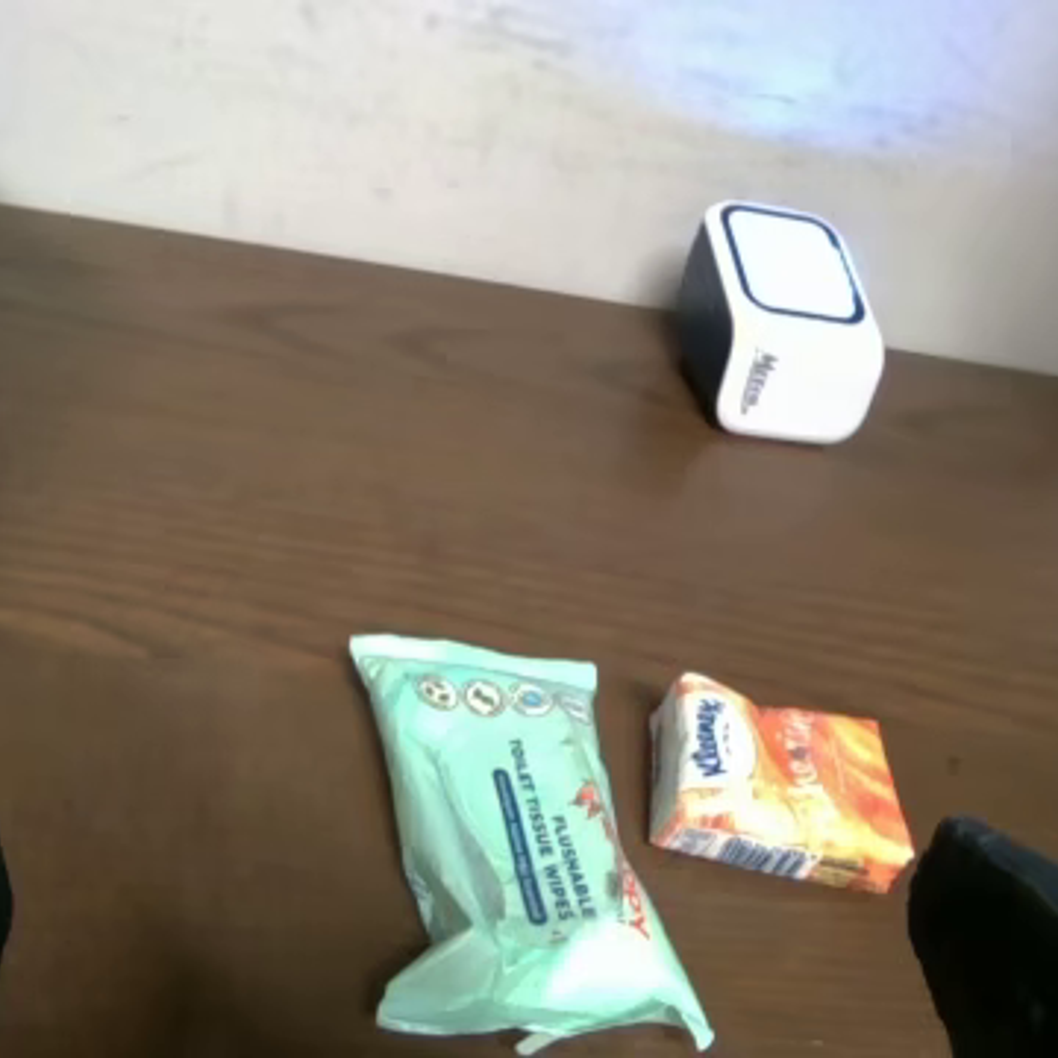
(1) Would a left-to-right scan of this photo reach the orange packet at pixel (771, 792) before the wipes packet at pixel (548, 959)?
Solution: No.
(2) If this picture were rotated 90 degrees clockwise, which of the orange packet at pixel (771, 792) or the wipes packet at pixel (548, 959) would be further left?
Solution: The wipes packet.
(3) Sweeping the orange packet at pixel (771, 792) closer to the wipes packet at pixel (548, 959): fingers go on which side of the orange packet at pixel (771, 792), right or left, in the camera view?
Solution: Right.
